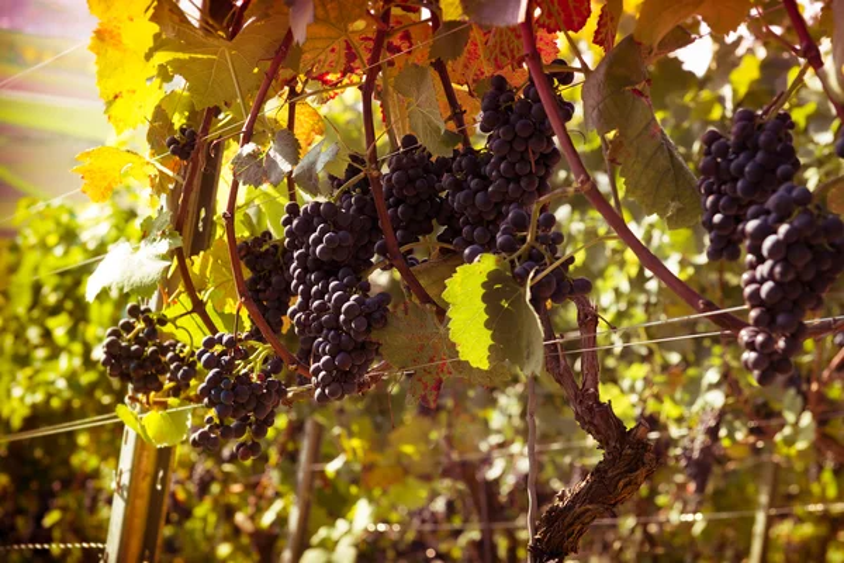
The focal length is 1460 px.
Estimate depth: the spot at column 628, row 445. Looks like 106.8 centimetres.
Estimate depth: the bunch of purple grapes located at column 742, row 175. Looks like 89.4 centimetres.
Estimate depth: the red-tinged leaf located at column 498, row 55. Looks like 111.9 centimetres.
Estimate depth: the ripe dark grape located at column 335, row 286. Looks like 108.2 centimetres.
